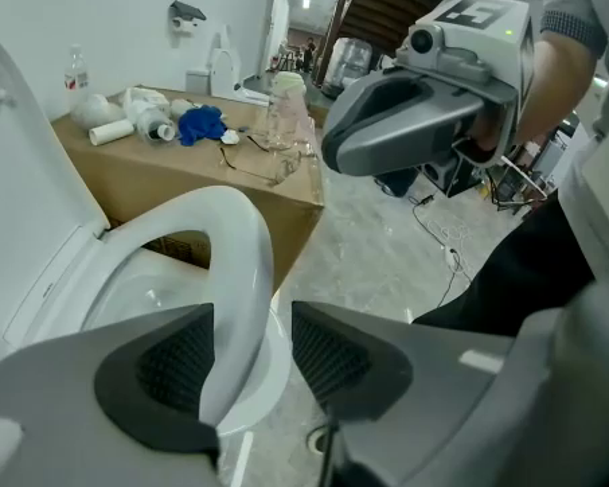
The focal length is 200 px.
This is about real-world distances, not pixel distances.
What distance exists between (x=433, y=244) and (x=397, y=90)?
72.65 inches

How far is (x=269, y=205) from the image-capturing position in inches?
13.94

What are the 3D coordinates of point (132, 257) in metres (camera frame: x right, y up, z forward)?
(-0.384, -0.050, 0.358)

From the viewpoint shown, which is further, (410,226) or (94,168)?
(410,226)

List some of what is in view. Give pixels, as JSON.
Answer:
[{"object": "toilet seat", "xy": [238, 256]}]

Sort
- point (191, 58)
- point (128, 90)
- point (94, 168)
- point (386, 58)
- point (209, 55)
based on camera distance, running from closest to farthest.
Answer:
point (94, 168) < point (128, 90) < point (191, 58) < point (209, 55) < point (386, 58)

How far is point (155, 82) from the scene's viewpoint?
2.017 feet

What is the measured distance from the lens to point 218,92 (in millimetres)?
814

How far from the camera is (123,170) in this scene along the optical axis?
28.0 cm

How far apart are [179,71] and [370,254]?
1.654m

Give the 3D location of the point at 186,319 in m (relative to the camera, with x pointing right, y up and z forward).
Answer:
(-0.045, -0.032, 0.070)

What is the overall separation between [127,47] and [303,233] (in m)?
0.986

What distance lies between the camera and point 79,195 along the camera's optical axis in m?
0.256

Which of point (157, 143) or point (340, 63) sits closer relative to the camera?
point (157, 143)

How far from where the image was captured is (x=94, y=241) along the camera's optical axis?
312 mm

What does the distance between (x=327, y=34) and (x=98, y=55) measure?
14.458 ft

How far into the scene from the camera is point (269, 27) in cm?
220.0

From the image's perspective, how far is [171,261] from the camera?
40.6 centimetres
